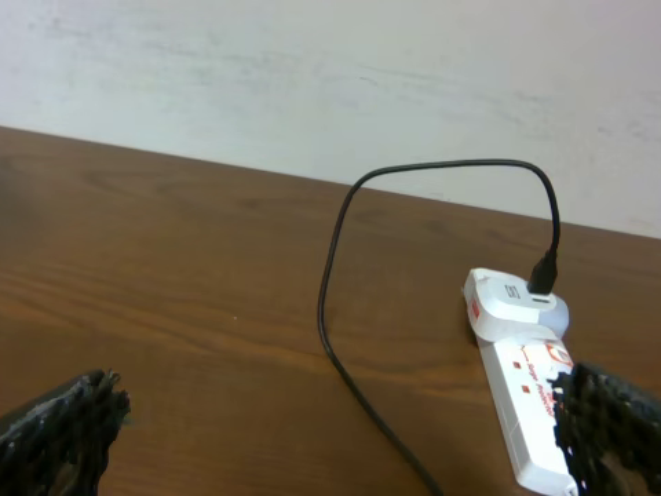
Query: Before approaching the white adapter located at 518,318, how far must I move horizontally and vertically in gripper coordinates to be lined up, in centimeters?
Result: right by 13.8 centimeters; down by 11.4 centimeters
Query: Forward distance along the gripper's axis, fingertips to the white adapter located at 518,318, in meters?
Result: ~0.205 meters
